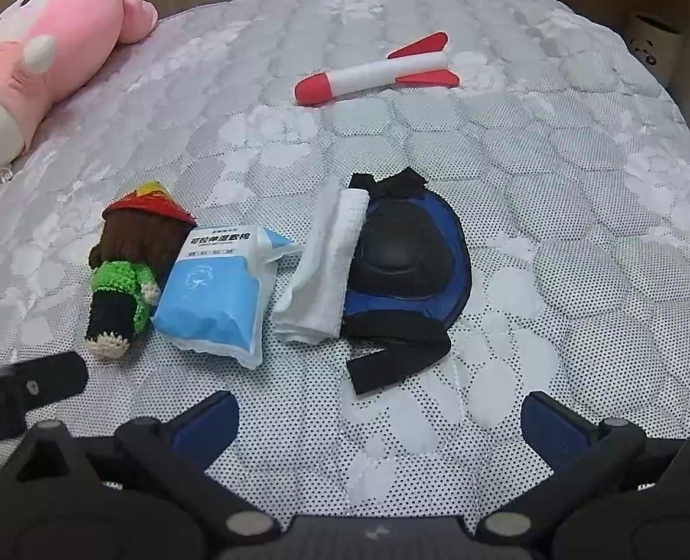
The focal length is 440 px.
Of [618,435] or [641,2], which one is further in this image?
[641,2]

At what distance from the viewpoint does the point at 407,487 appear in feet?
0.71

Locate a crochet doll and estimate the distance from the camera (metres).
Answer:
(133, 273), 0.279 metres

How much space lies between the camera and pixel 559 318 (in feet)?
0.88

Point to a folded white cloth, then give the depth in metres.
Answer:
(328,261), 0.271 metres

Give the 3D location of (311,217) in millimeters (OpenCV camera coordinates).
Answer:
(-27, -49, 346)

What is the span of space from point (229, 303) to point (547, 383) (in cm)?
19.6

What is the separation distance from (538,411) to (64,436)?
12.2 centimetres

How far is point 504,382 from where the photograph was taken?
0.25m

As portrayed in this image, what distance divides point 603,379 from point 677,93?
167.1 centimetres

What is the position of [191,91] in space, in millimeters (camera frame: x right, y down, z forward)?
(-199, -242, 505)

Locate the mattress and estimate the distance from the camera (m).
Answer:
(585, 179), 0.342 m

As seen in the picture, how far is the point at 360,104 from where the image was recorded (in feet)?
1.43

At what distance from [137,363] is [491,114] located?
38.9cm

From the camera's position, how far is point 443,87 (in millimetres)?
440

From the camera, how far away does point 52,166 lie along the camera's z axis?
45.5 centimetres

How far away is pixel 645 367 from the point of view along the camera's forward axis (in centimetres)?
23.6

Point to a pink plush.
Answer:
(29, 72)

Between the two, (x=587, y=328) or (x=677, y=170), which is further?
(x=677, y=170)

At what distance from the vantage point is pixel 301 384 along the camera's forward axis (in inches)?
10.29

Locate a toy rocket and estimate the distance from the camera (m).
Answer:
[378,71], 0.430 m

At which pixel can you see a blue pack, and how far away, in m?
[218,297], 0.251 m

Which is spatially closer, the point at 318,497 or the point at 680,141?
the point at 318,497
